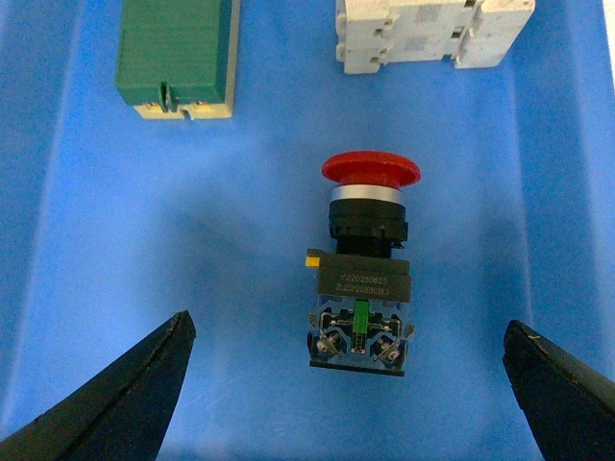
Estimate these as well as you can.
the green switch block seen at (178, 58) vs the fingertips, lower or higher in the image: higher
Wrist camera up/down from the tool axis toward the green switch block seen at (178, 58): up
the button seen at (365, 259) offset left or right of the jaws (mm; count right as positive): 11
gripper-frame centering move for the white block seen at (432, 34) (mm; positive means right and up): (44, 63)
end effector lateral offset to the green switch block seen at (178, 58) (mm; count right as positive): -61
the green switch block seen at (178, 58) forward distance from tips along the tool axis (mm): 94
